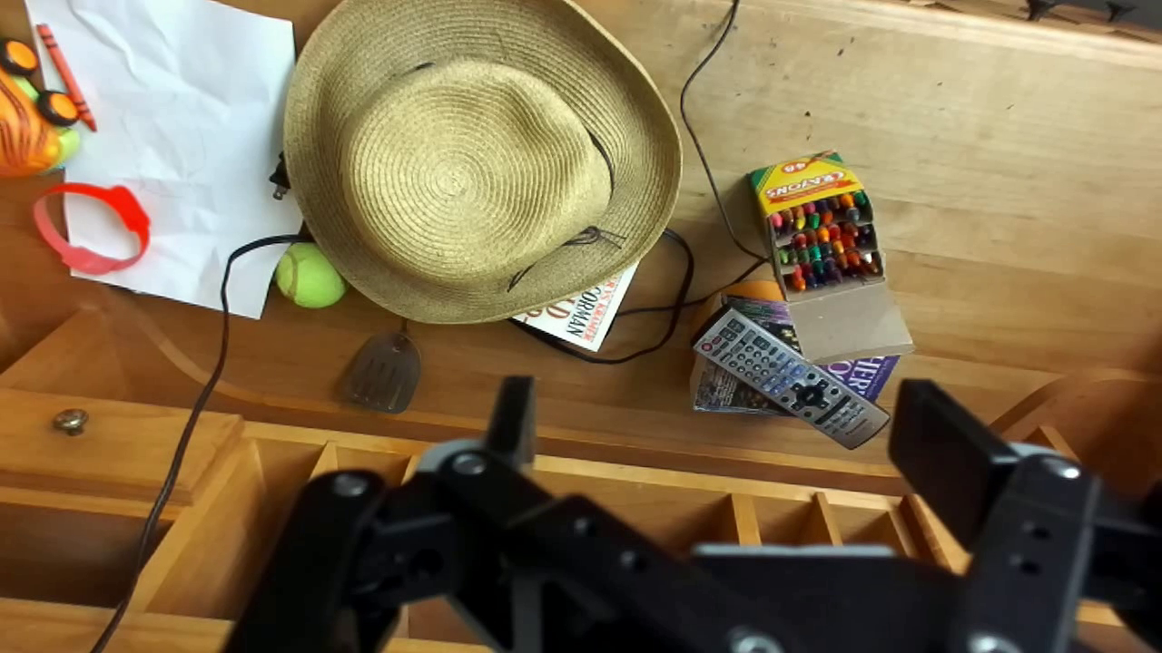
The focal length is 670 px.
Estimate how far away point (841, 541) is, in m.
0.568
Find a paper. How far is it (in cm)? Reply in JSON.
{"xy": [179, 62], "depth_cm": 53.1}
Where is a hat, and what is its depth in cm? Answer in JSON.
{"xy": [482, 141], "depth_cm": 47.7}
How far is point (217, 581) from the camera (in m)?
0.512
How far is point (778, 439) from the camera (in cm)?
75.1
